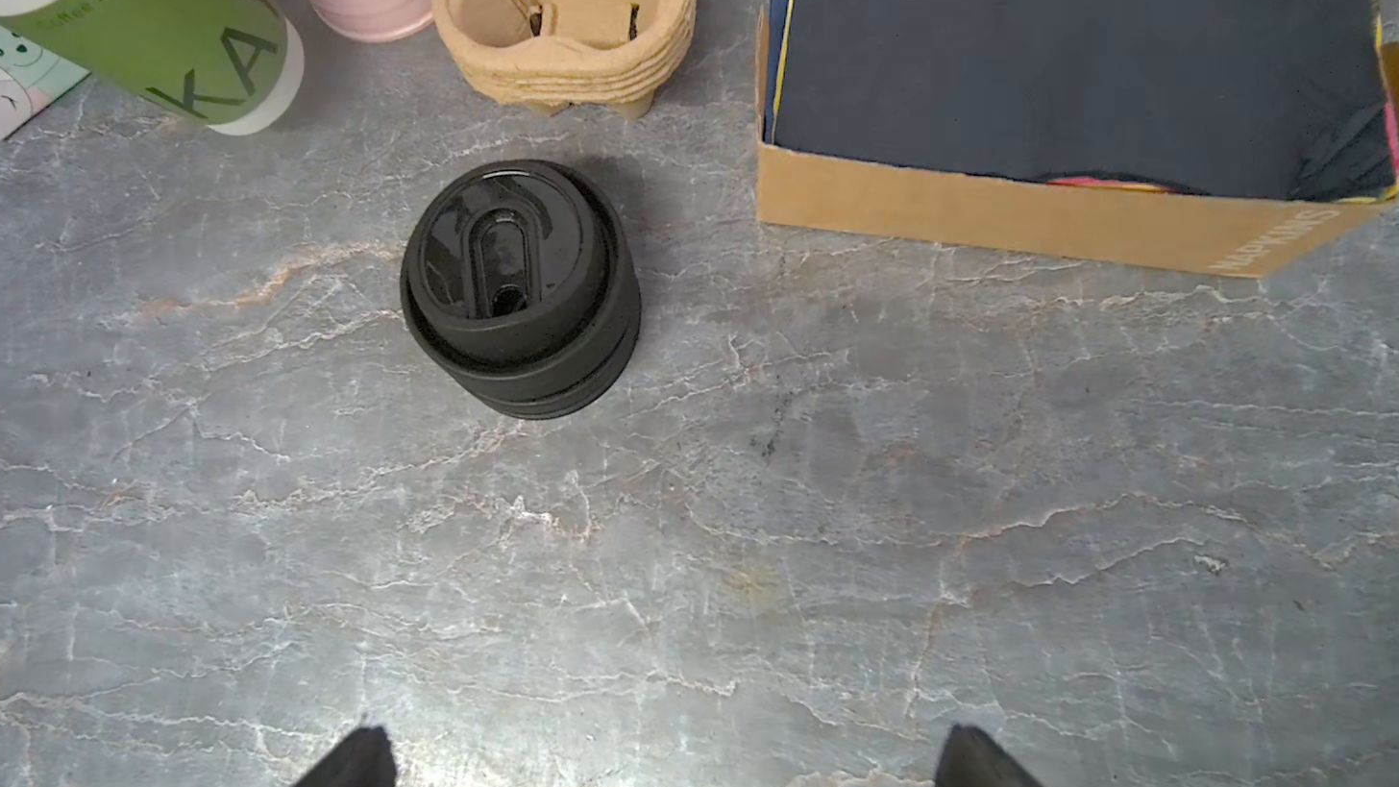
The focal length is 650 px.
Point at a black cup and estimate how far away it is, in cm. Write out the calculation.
Location: (515, 286)
Edge pixels: (433, 200), (621, 370)
Span in pixels = sqrt((621 - 433)**2 + (370 - 200)**2) = 253 px
True span ~ 9.5 cm
Distance from the camera = focal length * true span / span in pixels = 650 * 9.5 / 253 = 24.4 cm
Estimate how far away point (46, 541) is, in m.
0.299
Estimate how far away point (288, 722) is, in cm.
26.9
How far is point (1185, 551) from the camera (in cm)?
24.4
